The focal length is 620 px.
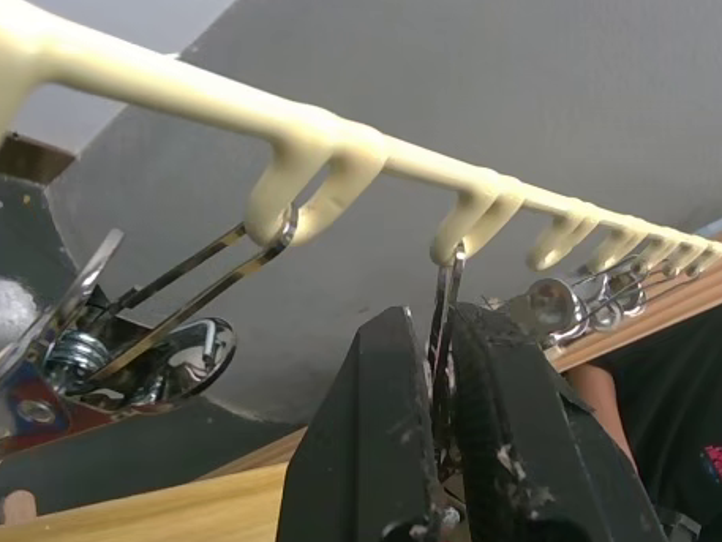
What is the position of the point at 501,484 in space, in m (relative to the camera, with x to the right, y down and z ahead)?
(0.014, 0.022, 0.063)

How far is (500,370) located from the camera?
75 mm

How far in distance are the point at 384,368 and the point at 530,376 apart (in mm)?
17

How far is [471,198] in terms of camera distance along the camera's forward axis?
0.096m

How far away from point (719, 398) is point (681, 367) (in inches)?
2.74

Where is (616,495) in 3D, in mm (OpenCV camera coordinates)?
(26, 23, 62)

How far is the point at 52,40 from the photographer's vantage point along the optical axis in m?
0.063

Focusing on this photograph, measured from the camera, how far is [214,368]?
0.381 ft

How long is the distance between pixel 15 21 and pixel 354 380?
0.171ft

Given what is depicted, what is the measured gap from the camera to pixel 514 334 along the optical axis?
8.3 centimetres

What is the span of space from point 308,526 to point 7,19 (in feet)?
0.190

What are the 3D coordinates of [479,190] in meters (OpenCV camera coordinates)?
(0.018, -0.013, 0.095)

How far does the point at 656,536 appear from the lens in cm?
6.0

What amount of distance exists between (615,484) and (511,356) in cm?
2.0

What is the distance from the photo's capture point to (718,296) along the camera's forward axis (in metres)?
0.447

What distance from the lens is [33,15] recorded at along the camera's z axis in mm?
63

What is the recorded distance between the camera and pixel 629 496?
0.205 ft

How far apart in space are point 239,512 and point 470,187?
30.4 centimetres
